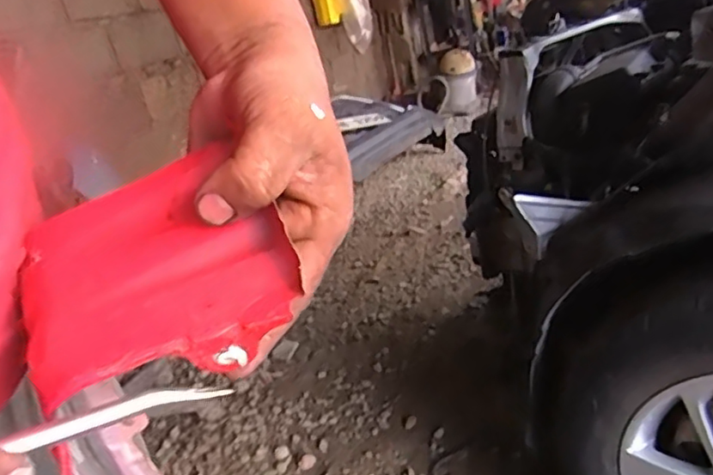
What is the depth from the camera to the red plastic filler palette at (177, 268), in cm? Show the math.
Opposite edges: (28, 375), (296, 253)
True span across the line of sight ≈ 13.8 cm
Span in the image = √((296 − 28)² + (375 − 253)²) = 294 px
Focal length ≈ 610 px
Depth = focal length × true span ÷ span in the image = 610 × 13.8 ÷ 294 = 28.6 cm
